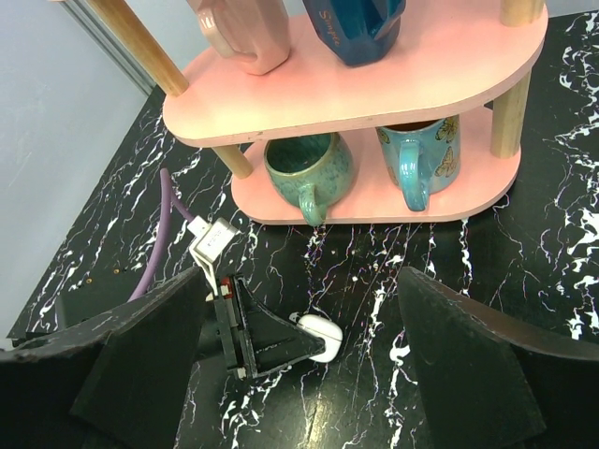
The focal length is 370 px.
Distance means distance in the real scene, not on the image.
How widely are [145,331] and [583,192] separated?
0.471 meters

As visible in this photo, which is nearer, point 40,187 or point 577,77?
point 577,77

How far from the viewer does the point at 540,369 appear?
5.9 centimetres

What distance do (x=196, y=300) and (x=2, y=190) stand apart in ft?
2.394

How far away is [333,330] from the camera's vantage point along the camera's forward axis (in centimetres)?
40.1

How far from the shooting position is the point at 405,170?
0.348 metres

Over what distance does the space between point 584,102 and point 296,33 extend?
368 millimetres

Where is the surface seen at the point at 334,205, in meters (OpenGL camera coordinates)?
(0.041, 0.030, -0.479)

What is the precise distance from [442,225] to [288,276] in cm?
20.4

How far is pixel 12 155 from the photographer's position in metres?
0.667

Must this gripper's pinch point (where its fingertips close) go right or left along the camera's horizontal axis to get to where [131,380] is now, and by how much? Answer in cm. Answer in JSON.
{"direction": "left", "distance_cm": 3.9}

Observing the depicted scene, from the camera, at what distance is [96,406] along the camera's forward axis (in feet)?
0.240

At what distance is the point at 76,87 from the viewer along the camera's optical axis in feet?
2.485

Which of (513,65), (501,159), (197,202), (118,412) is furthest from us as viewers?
(197,202)

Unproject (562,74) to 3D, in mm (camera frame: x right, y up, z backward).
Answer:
(348, 206, -485)

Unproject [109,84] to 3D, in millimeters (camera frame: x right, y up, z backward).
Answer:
(-438, 325, -819)

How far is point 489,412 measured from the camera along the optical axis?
0.249ft

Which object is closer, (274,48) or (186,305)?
(186,305)

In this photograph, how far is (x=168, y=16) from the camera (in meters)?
0.722

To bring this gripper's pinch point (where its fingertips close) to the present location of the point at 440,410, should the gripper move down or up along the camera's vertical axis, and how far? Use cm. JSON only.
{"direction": "down", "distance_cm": 3.3}

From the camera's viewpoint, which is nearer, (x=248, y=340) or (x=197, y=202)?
(x=248, y=340)

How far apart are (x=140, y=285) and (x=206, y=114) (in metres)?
0.198

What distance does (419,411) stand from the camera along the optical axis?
35.8 centimetres

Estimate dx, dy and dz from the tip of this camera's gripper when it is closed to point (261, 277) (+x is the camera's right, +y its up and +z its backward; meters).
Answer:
(-0.055, -0.047, -0.353)

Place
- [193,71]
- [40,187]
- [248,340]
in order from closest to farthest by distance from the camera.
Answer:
[248,340]
[193,71]
[40,187]

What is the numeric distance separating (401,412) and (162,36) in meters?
0.824

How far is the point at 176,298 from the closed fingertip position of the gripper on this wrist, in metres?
0.051
